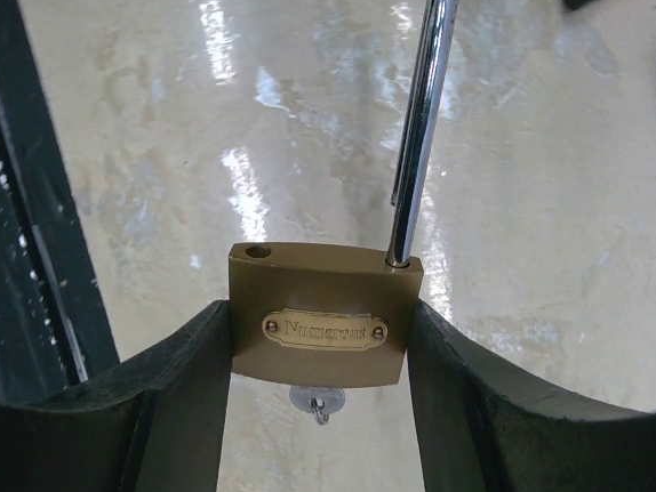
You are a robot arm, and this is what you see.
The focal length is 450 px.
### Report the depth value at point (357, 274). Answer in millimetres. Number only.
128

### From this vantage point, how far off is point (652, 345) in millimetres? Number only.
279

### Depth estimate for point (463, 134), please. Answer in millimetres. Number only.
265

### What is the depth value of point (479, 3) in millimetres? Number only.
252

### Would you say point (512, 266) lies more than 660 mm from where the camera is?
no

